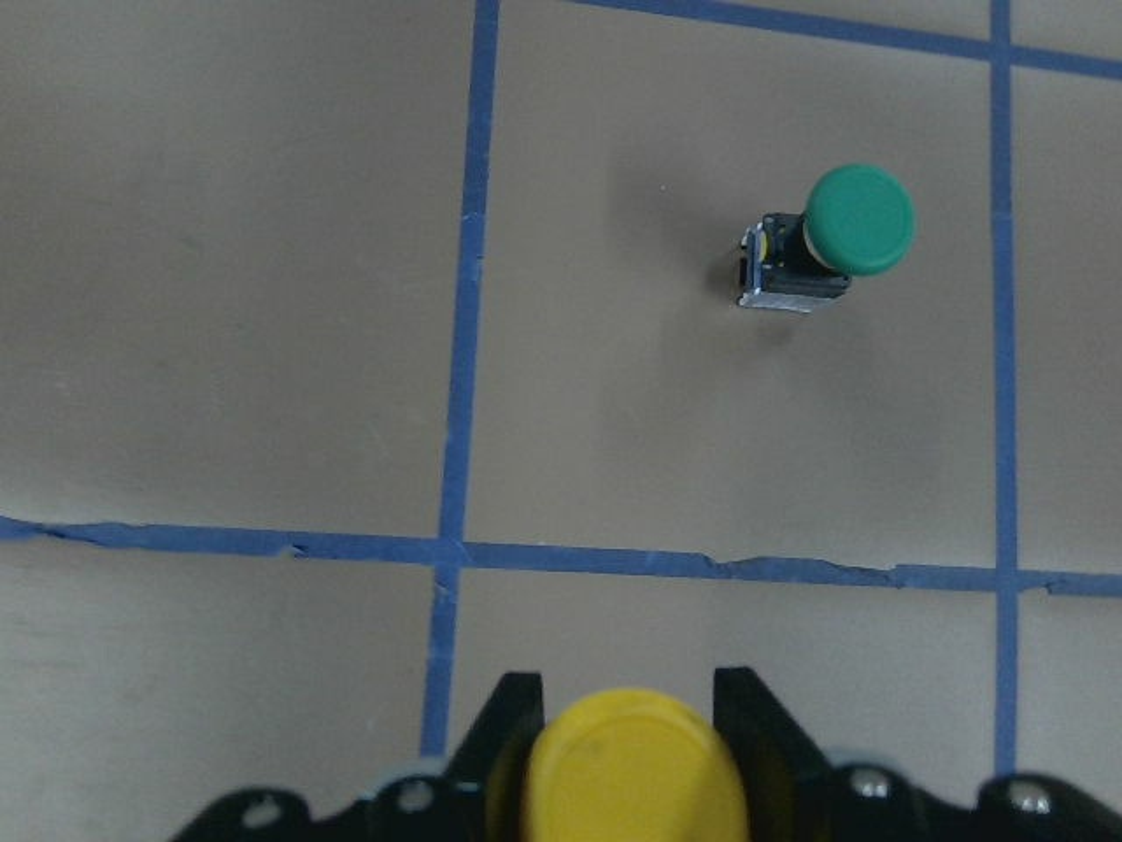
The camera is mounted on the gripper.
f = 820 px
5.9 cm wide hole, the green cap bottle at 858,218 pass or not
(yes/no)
yes
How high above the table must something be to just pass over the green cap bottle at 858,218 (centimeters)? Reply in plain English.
Measured up from the table, the highest point of the green cap bottle at 858,218 is at 7.5 cm.
